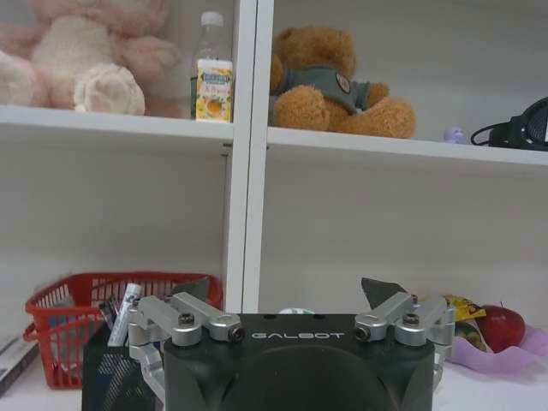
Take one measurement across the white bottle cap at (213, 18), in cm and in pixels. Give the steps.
Actual size ~ 3.0 cm
Edges: (201, 17), (222, 19)
Size in pixels = sqrt((222 - 201)**2 + (19 - 17)**2) = 21 px
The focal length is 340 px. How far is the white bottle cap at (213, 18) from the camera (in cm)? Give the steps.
Depth = focal length * actual size / size in pixels = 340 * 3.0 / 21 = 48.6 cm
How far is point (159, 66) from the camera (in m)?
0.470
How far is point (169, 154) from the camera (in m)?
0.562
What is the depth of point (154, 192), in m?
0.588
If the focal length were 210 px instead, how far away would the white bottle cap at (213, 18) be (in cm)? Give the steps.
Depth = focal length * actual size / size in pixels = 210 * 3.0 / 21 = 30.0 cm
